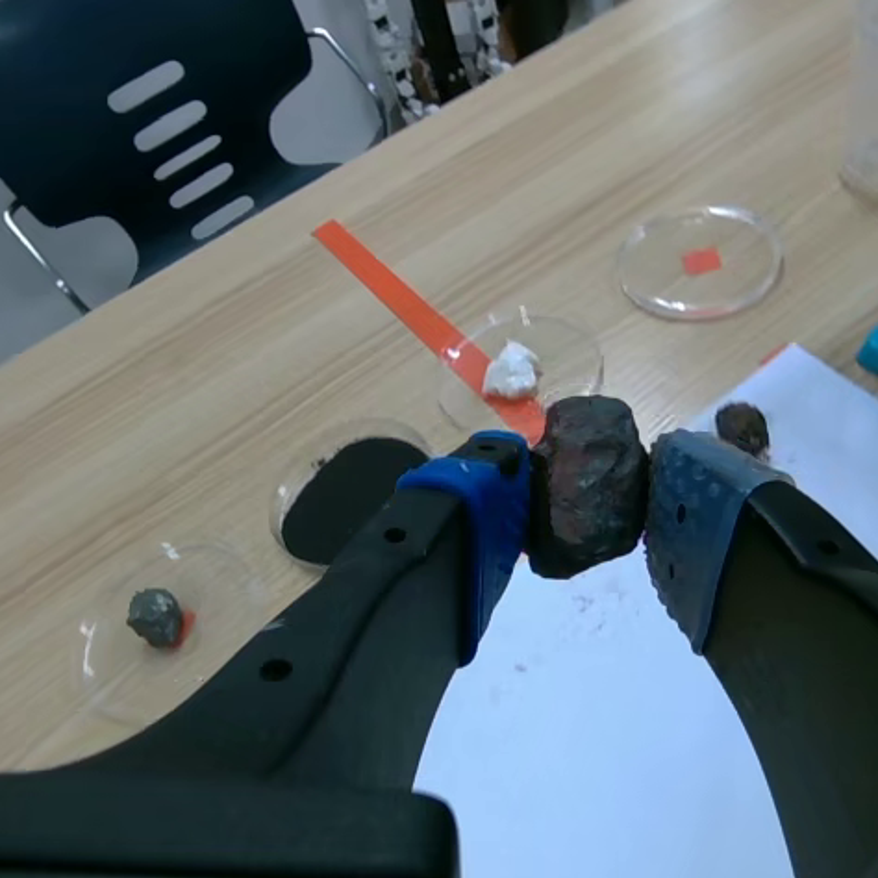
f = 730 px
**Question:** Which of the image's two halves, right or left, should you print if you want the grey stone at x=588, y=504 out of the print?
**Answer:** left

**Question:** After a horizontal flip (left swapped with right), which half of the image would the grey stone at x=588, y=504 be in, right or left?
**Answer:** left

